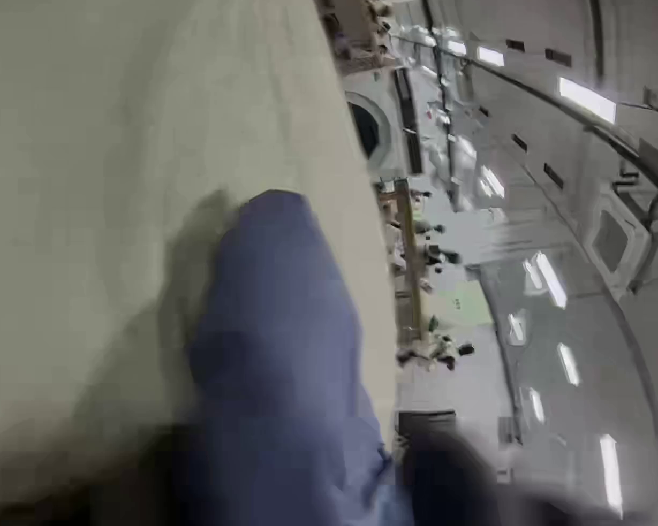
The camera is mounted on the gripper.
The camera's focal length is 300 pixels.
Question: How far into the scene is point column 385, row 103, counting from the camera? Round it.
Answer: 4 ft.

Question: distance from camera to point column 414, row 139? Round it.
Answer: 5 ft.

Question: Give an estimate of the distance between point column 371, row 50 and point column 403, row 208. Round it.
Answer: 3 ft.

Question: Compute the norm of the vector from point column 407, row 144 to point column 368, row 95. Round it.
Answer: 1 ft.

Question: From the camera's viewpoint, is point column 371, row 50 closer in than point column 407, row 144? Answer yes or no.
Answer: Yes.

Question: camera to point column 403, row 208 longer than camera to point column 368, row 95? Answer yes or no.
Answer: Yes.

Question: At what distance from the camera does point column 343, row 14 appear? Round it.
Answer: 4 ft.

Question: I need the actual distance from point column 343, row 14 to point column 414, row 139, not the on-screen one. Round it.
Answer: 2 ft.

